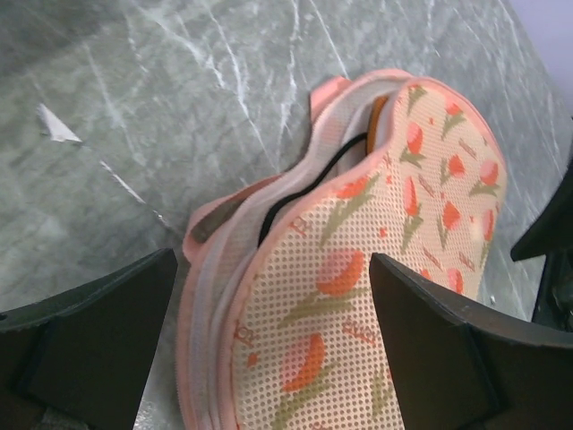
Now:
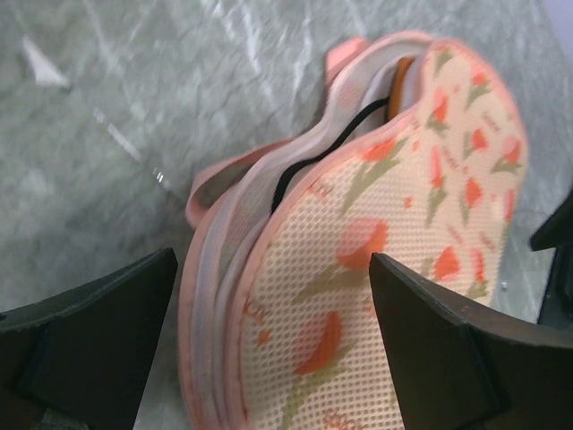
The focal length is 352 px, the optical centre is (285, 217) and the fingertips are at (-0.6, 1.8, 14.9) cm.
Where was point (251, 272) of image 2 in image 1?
[240, 301]
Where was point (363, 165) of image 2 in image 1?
[338, 202]
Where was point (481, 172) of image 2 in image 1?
[458, 196]
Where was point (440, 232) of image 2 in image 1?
[417, 256]
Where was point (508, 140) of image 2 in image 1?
[486, 163]
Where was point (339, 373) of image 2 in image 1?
[324, 389]
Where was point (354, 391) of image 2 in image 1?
[339, 405]
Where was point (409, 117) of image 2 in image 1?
[381, 155]
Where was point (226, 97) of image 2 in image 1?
[218, 139]
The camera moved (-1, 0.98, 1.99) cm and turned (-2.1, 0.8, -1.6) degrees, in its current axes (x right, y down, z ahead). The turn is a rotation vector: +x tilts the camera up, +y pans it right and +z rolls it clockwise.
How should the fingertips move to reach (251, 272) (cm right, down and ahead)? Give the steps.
Same point in image 1: (240, 301)
Lens distortion: small
With the camera's turn undone = (240, 301) rotated by (2.1, -0.8, 1.6) degrees = (233, 286)
Shift in x = 233 - 251 = -18 px
Pixels from centre = 233 - 285 = -52 px
Depth = (focal length * move right - pixels from centre * move ahead) / shift = (352 * (-1) - (-52) * 1.99) / (-18) = (-352 - (-103.48)) / (-18) = -248.52 / (-18) = 13.8 cm
Right of the camera = (x - centre x) * depth / focal length = (251 - 285) * 13.8 / 352 = -1.3 cm
Down from the camera = (y - centre y) * depth / focal length = (272 - 217) * 13.8 / 352 = 2.2 cm
From the fingertips = (right, down, depth) - fingertips = (-1.3, 2.2, 13.8) - (-0.6, 1.8, 14.9) = (-0.7, 0.4, -1.1) cm
Is that point where the fingertips would close? yes
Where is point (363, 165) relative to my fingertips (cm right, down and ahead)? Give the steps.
Same point in image 1: (338, 202)
Lens distortion: small
With the camera's turn undone = (338, 202) rotated by (2.1, -0.8, 1.6) degrees = (334, 191)
Shift in x = 334 - 363 = -29 px
Pixels from centre = 334 - 285 = 49 px
Depth = (focal length * move right - pixels from centre * move ahead) / shift = (352 * (-1) - 49 * 1.99) / (-29) = (-352 - 97.51) / (-29) = -449.51 / (-29) = 15.5 cm
Right of the camera = (x - centre x) * depth / focal length = (363 - 285) * 15.5 / 352 = 3.4 cm
Down from the camera = (y - centre y) * depth / focal length = (165 - 217) * 15.5 / 352 = -2.3 cm
From the fingertips = (right, down, depth) - fingertips = (3.4, -2.3, 15.5) - (-0.6, 1.8, 14.9) = (4.0, -4.1, 0.6) cm
Is that point where the fingertips would close? no
